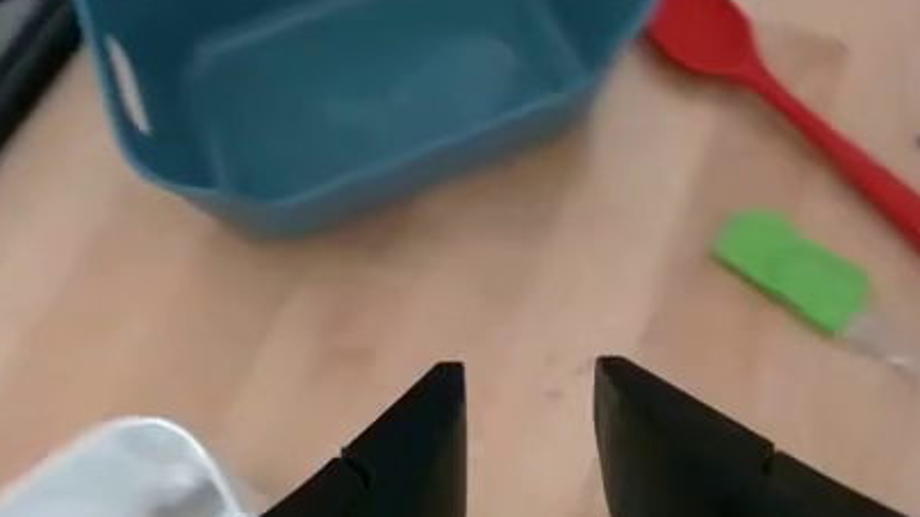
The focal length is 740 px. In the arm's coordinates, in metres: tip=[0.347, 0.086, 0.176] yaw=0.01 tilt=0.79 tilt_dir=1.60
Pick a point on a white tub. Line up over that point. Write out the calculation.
White tub: at (110, 488)
Where the gripper would land: (490, 514)
Offset right in the image: about -0.118 m
Offset up in the image: about 0.001 m
Image right, in the arm's axes = (cos(yaw), sin(yaw)) = (cos(0.01), sin(0.01)) = (1.000, 0.010)
Image up, in the arm's axes = (-sin(yaw), cos(yaw)) = (-0.010, 1.000)
Move = offset right * image right + offset up * image up = -0.118 * (1.000, 0.010) + 0.001 * (-0.010, 1.000) = (-0.118, 0.000) m
Goal = tip + move = (0.347, 0.086) + (-0.118, 0.000) = (0.229, 0.086) m
Length of the move = sqrt((-0.118)^2 + 0.000^2) = 0.118 m
Lined up to begin with (within 0.02 m)? 0.118 >= 0.02, so no
